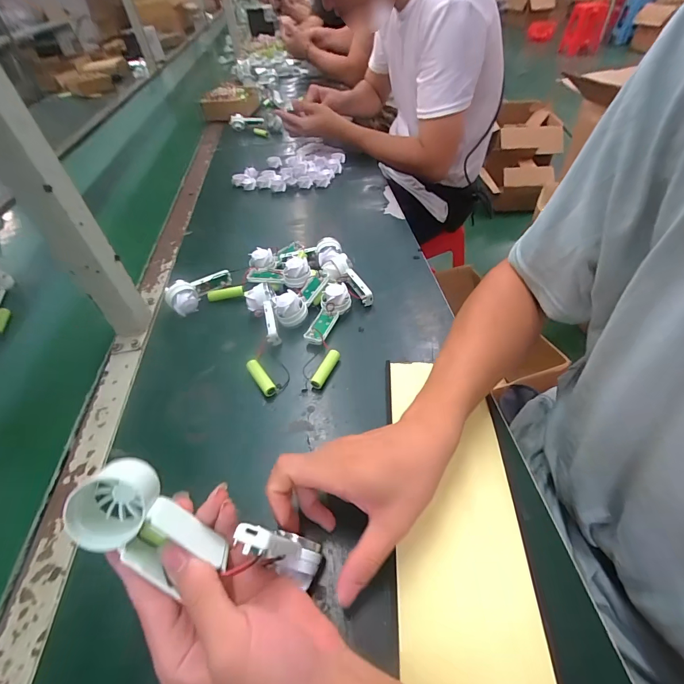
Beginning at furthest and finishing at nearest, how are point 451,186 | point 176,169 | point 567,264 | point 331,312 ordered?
point 176,169 → point 451,186 → point 331,312 → point 567,264

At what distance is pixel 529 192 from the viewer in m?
1.837

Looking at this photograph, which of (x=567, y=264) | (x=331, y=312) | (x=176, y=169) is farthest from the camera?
(x=176, y=169)

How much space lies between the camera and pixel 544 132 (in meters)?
2.033

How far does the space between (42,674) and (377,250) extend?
1.884ft

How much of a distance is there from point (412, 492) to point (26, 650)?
0.304 metres

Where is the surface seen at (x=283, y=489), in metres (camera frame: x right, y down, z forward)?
(-0.042, 0.106, 0.262)

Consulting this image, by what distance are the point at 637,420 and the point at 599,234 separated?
132mm

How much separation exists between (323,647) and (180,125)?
1560 millimetres

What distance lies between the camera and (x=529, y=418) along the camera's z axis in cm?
46.6

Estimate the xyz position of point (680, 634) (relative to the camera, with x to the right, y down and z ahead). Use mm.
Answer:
(236, 203, 254)

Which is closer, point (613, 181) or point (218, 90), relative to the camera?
point (613, 181)

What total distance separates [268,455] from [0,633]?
0.231 meters

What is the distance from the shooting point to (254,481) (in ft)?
1.110

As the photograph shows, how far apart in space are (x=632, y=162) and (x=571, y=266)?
89 millimetres

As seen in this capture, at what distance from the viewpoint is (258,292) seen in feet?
1.576

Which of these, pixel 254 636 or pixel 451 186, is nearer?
pixel 254 636

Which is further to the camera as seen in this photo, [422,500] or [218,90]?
[218,90]

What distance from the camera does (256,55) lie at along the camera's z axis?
4.364 feet

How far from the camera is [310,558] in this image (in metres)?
0.268

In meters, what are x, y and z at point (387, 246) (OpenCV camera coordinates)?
(0.075, -0.156, 0.598)

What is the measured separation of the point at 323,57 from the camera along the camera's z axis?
129.9 cm

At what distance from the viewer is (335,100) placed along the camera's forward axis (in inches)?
35.54
